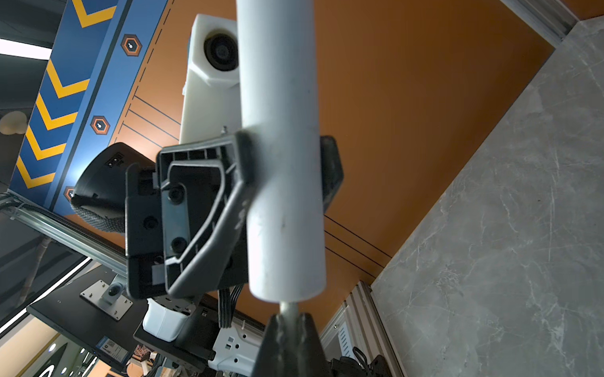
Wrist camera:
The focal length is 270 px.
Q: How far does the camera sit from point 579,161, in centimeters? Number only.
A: 42.4
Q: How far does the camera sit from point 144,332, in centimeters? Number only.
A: 37.4
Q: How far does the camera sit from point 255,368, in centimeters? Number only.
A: 7.2
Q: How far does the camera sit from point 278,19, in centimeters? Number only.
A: 7.1
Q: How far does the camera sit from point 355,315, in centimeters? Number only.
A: 72.4
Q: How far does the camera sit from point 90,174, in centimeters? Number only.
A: 17.7
